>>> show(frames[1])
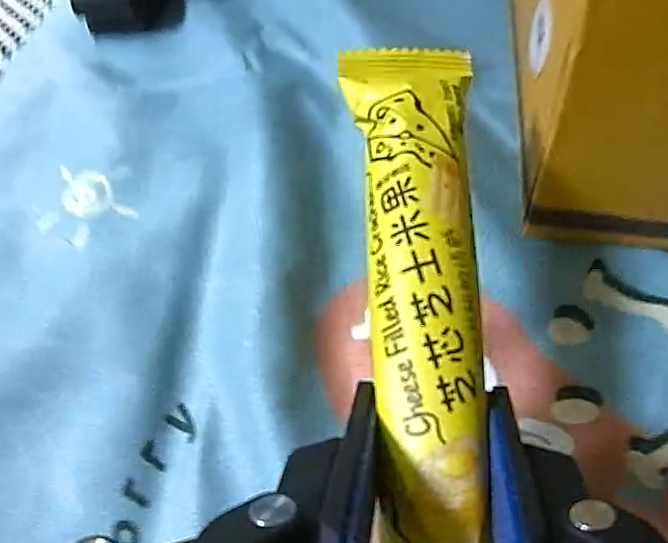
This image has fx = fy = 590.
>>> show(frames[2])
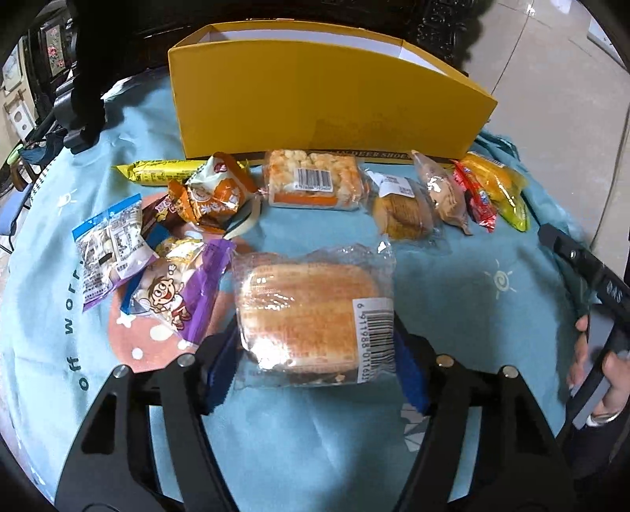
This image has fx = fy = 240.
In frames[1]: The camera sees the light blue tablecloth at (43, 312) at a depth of 19.8 centimeters.
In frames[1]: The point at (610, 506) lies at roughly 7.4 centimeters from the camera.
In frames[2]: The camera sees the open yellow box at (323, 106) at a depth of 17.4 centimeters.
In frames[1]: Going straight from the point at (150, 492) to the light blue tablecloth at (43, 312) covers 7.6 centimeters.
